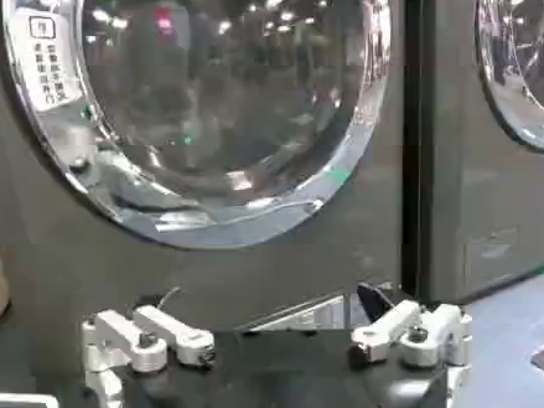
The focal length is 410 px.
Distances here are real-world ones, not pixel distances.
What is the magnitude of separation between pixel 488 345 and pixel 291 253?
1.342ft

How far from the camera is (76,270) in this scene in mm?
549

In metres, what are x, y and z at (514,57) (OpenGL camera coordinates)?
(0.462, 0.279, -0.793)

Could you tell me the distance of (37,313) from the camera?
1.786ft

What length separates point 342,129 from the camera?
63.2cm

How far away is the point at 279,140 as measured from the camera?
2.078ft

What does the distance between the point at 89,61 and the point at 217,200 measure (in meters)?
0.235

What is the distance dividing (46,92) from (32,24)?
68 mm

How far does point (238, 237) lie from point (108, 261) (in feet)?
0.610

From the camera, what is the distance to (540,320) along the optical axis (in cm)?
82.7

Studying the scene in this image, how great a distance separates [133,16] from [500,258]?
86.1 centimetres

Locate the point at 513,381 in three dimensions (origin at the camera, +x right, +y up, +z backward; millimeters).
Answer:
(387, -285, -680)

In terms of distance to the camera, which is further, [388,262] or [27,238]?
[388,262]

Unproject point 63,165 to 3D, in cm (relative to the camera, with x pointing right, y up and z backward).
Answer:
(-23.6, 4.4, -44.9)

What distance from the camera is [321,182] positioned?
0.628 metres

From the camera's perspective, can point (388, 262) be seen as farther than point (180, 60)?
Yes

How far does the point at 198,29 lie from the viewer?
540mm

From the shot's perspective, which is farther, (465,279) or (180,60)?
(465,279)

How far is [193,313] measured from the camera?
643mm

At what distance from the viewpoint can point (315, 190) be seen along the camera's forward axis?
24.60 inches

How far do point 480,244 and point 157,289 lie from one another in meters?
0.660
